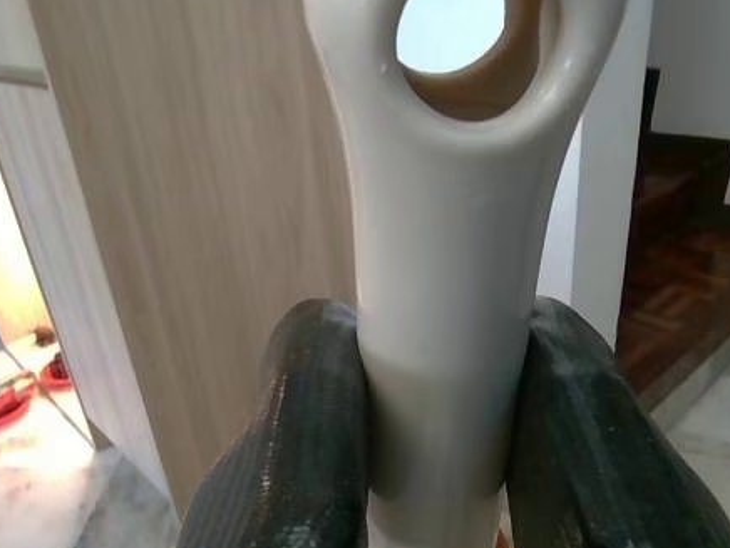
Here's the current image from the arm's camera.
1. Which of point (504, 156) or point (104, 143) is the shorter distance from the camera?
It's point (504, 156).
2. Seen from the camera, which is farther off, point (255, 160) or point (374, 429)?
Point (255, 160) is farther.
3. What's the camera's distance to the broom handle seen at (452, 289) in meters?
Looks like 0.069 m.
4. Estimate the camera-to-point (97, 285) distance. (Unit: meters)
The camera is 0.963 m from point (97, 285).
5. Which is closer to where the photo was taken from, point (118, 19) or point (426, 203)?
Point (426, 203) is closest.
